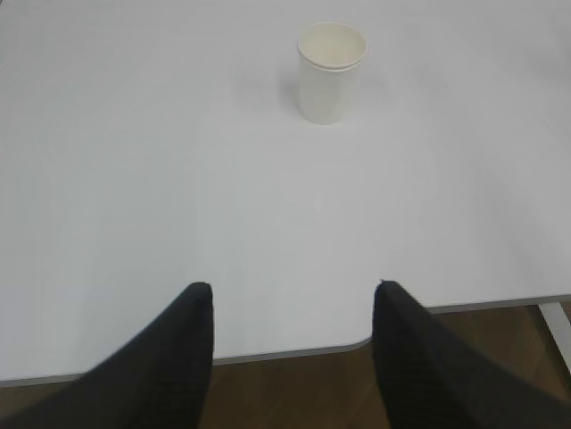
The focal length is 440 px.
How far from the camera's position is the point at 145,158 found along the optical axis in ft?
1.508

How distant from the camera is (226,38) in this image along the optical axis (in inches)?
23.08

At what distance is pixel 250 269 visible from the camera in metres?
0.391

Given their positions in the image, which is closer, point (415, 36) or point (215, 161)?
point (215, 161)

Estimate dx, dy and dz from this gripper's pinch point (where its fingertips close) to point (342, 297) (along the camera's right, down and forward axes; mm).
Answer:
(47, 52, 259)

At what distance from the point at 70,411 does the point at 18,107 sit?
0.522 metres

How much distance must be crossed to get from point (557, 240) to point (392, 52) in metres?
0.309

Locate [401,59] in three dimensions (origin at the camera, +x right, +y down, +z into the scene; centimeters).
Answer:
(15.1, -18.4, 57.8)

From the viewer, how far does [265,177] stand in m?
0.453

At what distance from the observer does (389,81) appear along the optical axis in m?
0.550

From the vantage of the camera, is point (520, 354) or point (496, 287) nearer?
point (496, 287)

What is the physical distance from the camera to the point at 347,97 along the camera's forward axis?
0.479 meters

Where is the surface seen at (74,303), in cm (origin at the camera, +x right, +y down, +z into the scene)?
(-17.5, 8.6, 36.6)

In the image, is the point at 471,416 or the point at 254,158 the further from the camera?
the point at 254,158

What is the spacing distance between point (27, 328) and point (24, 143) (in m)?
0.207

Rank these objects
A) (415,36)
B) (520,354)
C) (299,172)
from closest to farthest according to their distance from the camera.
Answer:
1. (299,172)
2. (415,36)
3. (520,354)

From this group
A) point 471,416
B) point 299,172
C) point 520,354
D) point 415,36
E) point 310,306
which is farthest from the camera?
point 520,354

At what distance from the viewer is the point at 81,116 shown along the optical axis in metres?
0.490

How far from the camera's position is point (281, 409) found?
1.004 meters

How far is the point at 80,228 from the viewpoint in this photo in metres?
0.408

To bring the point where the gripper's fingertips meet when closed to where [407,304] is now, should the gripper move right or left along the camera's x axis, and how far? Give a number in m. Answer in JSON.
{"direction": "right", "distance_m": 0.026}

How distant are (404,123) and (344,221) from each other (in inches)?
6.23

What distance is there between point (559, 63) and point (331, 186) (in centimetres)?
38.0

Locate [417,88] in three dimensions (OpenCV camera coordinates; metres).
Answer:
(0.164, -0.138, 0.546)

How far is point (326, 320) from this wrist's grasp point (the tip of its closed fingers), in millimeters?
258

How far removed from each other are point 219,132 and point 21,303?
0.809 ft

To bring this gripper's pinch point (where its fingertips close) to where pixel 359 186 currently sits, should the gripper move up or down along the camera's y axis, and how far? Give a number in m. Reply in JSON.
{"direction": "up", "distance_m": 0.046}
